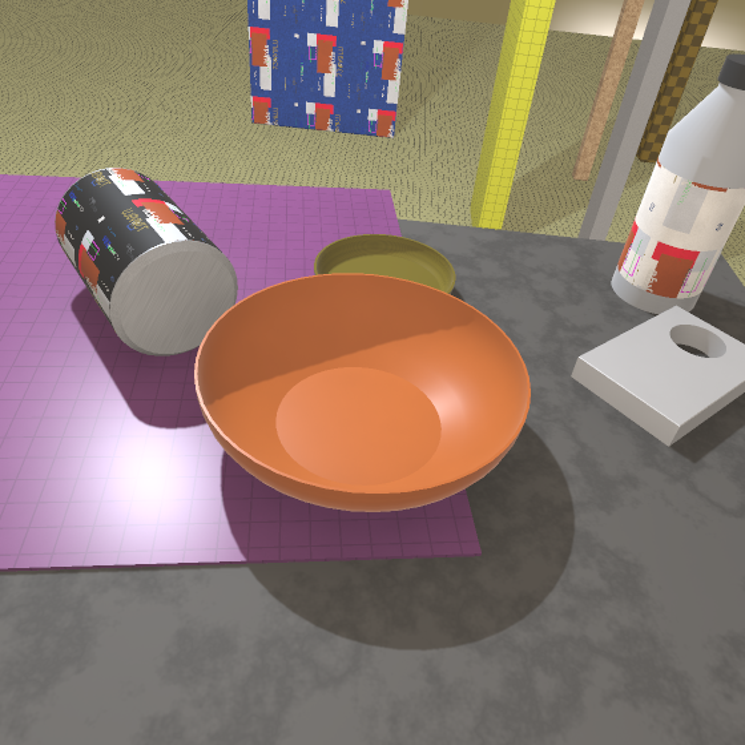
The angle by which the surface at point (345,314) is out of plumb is 43 degrees.
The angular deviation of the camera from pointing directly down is 50 degrees.
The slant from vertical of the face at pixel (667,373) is 90 degrees.
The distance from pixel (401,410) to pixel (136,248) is 7 in.
